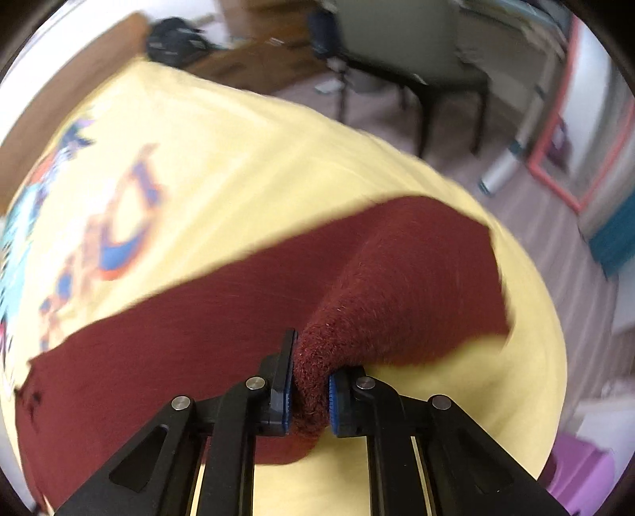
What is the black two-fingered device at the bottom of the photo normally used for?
It is a gripper, used for grasping and moving objects.
Are the camera and the bedspread at pixel (237, 151) separated by more than 50 cm? (Y/N)
N.
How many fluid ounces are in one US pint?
16 fluid ounces
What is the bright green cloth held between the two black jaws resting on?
The cloth held between the jaws is maroon, not bright green, and it is resting on a yellow sheet.
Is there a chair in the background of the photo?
Yes, there is.
How far apart are the bedspread at pixel (237, 151) and the surface at (162, 306) in real space, point to point? Roughly is fine. Reply in plain English.
They're about 19 cm apart.
For this photo, is the surface at (335, 150) or the surface at (241, 111) closer to the camera? Reply in plain English.
The surface at (335, 150) is closer to the camera.
